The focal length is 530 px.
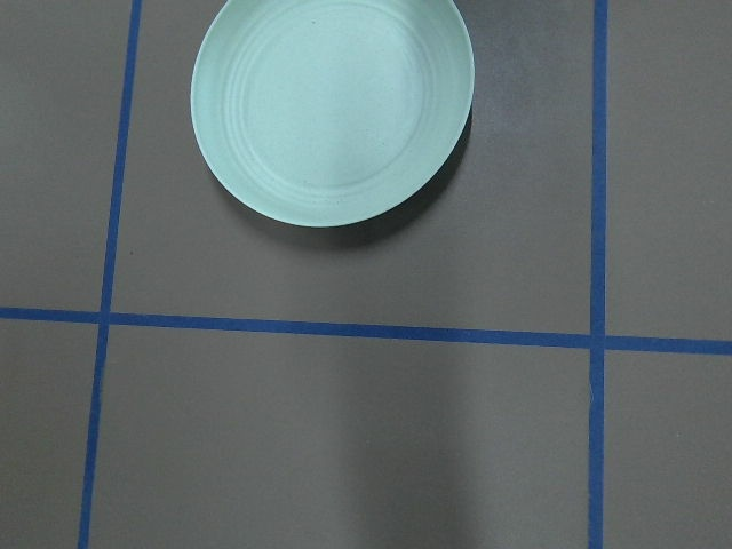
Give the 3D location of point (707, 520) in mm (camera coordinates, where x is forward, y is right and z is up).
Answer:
(369, 240, -175)

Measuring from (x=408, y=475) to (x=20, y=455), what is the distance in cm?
34.7

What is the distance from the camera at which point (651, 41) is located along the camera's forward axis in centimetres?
40.4

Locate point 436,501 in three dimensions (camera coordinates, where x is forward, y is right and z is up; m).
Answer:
(0.403, 0.054, -0.175)

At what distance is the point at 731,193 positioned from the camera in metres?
0.384

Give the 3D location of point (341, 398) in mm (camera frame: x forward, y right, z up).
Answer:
(422, -20, -101)

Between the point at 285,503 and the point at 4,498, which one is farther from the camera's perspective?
the point at 4,498

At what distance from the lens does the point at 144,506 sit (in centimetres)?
44.4

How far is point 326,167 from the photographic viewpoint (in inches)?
17.12

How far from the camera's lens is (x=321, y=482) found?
41.9 cm

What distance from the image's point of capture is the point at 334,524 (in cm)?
41.4

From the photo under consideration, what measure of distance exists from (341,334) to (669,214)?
264mm

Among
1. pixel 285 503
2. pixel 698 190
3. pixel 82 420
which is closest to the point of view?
pixel 698 190

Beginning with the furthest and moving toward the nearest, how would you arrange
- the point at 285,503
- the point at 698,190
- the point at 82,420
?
the point at 82,420 > the point at 285,503 > the point at 698,190

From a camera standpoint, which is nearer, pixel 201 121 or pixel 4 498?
pixel 201 121

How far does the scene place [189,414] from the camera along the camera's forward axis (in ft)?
1.455

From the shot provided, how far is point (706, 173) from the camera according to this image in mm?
388

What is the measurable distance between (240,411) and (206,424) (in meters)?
0.032

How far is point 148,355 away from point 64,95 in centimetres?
25.8

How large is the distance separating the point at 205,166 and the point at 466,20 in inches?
9.88

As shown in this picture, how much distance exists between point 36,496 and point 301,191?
356 millimetres

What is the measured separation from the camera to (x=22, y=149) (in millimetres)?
495

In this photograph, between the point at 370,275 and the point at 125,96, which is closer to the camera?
the point at 370,275
